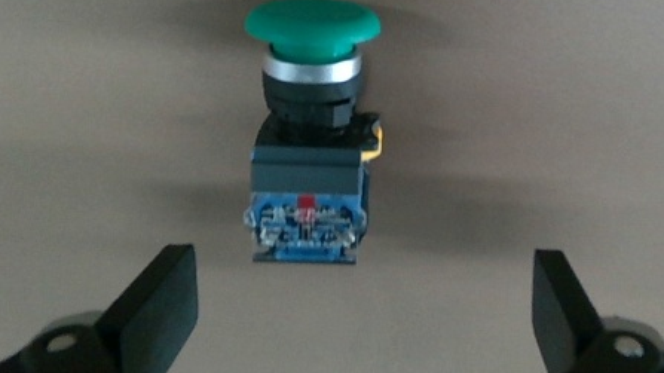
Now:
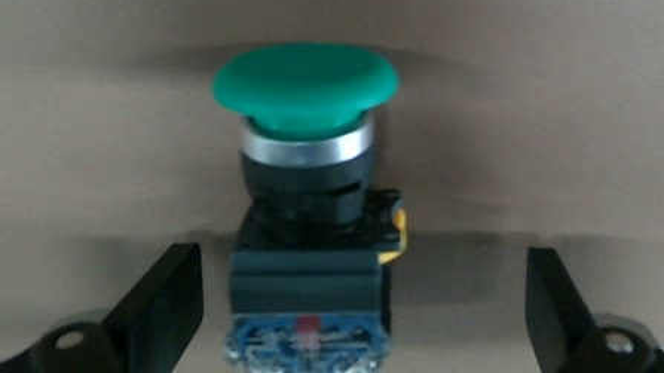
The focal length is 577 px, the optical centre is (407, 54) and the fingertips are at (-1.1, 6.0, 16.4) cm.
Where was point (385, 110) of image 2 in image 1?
[370, 59]
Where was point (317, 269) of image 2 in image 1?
[316, 161]
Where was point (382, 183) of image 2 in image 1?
[365, 109]
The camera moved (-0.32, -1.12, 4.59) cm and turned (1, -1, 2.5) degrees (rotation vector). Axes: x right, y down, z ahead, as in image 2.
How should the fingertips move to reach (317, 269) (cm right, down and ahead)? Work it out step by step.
Same point in image 1: (316, 161)
Lens distortion: small
Corrected for the turn = (316, 161) rotated by (-1, 1, -2.5) degrees = (331, 175)
Disparity in y = 175 - 269 = -94 px
Pixels from centre = 175 - 54 = 121 px
Depth = (focal length * move down - pixels from centre * move ahead) / disparity = (577 * (-1.12) - 121 * 4.59) / (-94) = (-646.24 - 555.39) / (-94) = -1201.63 / (-94) = 12.8 cm
Right of the camera = (x - centre x) * depth / focal length = (317 - 407) * 12.8 / 577 = -2.0 cm
Down from the camera = (y - centre y) * depth / focal length = (269 - 54) * 12.8 / 577 = 4.8 cm
Offset = (right, down, depth) - fingertips = (-2.0, 4.8, 12.8) - (-1.1, 6.0, 16.4) = (-0.9, -1.2, -3.6) cm
Between the fingers? maybe
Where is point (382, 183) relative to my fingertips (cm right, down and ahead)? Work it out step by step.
Same point in image 1: (365, 109)
Lens distortion: small
Corrected for the turn = (365, 109) rotated by (-1, 1, -2.5) degrees = (378, 121)
Disparity in y = 121 - 183 = -62 px
Pixels from centre = 121 - 54 = 67 px
Depth = (focal length * move down - pixels from centre * move ahead) / disparity = (577 * (-1.12) - 67 * 4.59) / (-62) = (-646.24 - 307.53) / (-62) = -953.77 / (-62) = 15.4 cm
Right of the camera = (x - centre x) * depth / focal length = (382 - 407) * 15.4 / 577 = -0.7 cm
Down from the camera = (y - centre y) * depth / focal length = (183 - 54) * 15.4 / 577 = 3.4 cm
Offset = (right, down, depth) - fingertips = (-0.7, 3.4, 15.4) - (-1.1, 6.0, 16.4) = (0.4, -2.6, -1.0) cm
Between the fingers? no
